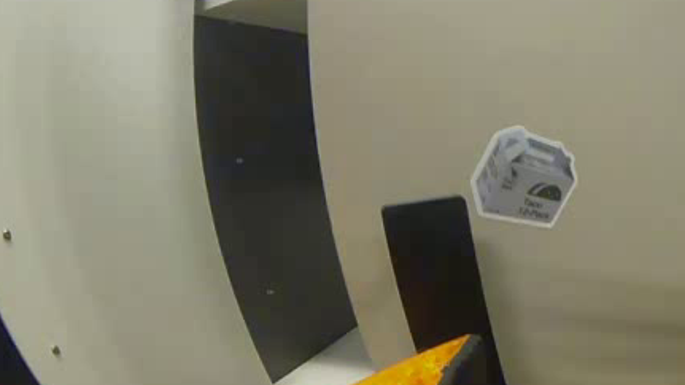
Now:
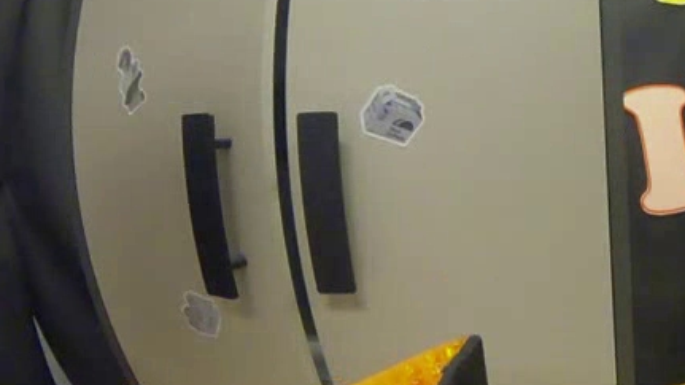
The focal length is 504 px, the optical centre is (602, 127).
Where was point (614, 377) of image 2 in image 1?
out of view
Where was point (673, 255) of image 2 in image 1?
out of view
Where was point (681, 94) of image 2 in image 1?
out of view
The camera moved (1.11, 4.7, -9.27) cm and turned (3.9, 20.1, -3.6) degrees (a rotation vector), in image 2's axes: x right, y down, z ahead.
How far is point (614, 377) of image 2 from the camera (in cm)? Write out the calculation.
In image 1: out of view, so can't triangulate
Estimated depth ~ 40.0 cm
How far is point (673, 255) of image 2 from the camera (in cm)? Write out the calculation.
In image 1: out of view, so can't triangulate
Estimated depth ~ 108.3 cm
